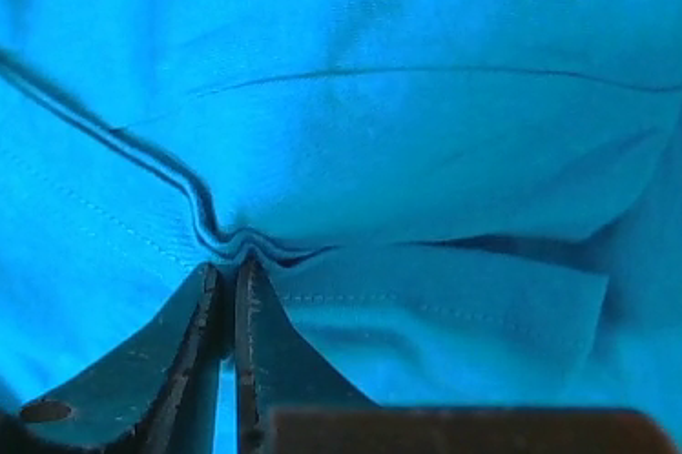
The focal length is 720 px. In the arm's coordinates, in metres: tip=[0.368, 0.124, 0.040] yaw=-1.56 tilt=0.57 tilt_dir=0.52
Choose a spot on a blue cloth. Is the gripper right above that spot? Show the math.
Blue cloth: at (453, 39)
Going straight down, the gripper lands at: (248, 254)
Offset right in the picture: about 0.040 m
Offset up in the picture: about 0.049 m
Picture right, in the arm's axes = (cos(yaw), sin(yaw)) = (cos(-1.56), sin(-1.56)) = (0.011, -1.000)
Picture up, in the arm's axes = (-sin(yaw), cos(yaw)) = (1.000, 0.011)
Move = offset right * picture right + offset up * picture up = 0.040 * (0.011, -1.000) + 0.049 * (1.000, 0.011) = (0.049, -0.039) m
New position = tip + move = (0.368, 0.124) + (0.049, -0.039) = (0.417, 0.085) m
Distance to move = sqrt(0.049^2 + (-0.039)^2) = 0.063 m
Lined up (within 0.02 m)? 0.063 >= 0.02, so no
